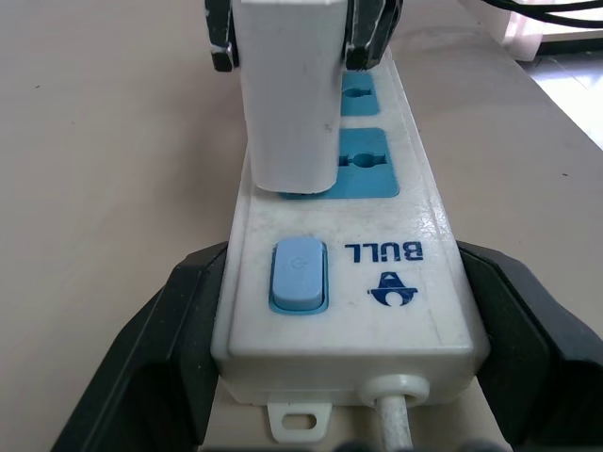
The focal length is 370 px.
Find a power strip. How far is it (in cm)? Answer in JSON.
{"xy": [397, 330], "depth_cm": 7.6}
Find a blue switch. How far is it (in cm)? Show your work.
Position in the image: (298, 287)
Edge pixels: (272, 275), (325, 275)
Size in pixels = 325 - 272 = 53 px
Physical size ~ 1.2 cm
Distance = focal length * physical size / size in pixels = 370 * 1.2 / 53 = 8.4 cm
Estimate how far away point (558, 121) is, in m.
0.17
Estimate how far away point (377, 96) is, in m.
0.14
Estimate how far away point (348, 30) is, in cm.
7.3
